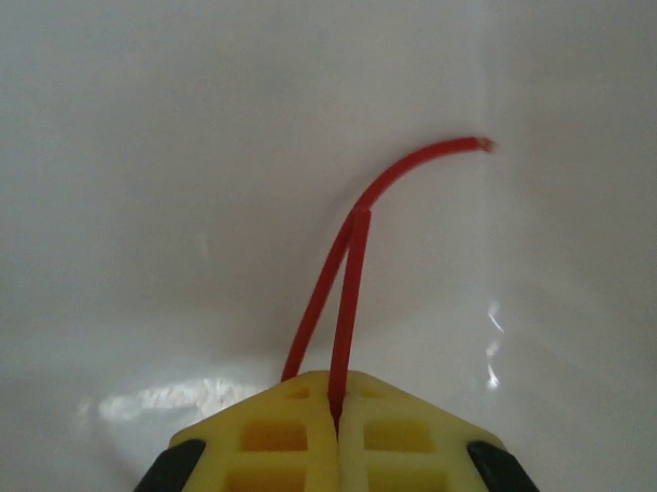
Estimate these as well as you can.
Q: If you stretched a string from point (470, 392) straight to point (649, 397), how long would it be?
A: 1.6in
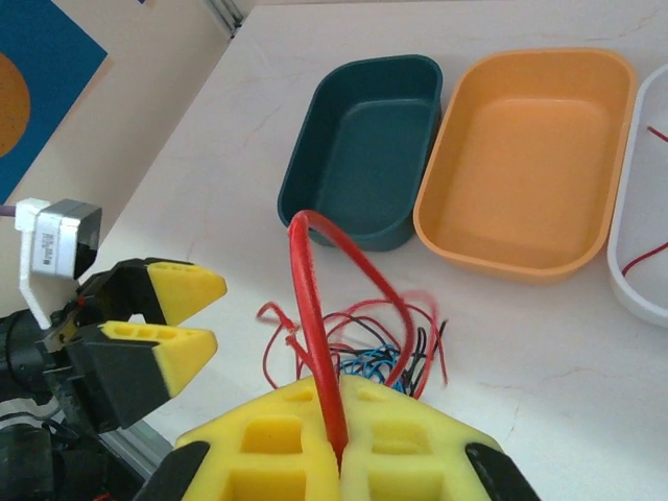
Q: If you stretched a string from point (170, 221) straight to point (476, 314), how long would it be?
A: 18.5in
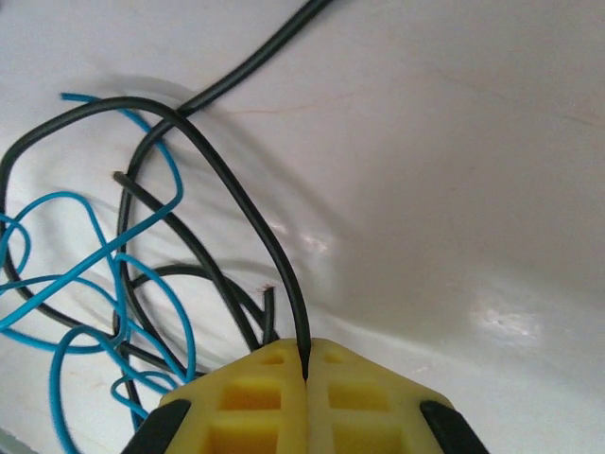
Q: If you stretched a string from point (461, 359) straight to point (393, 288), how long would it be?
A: 1.0in
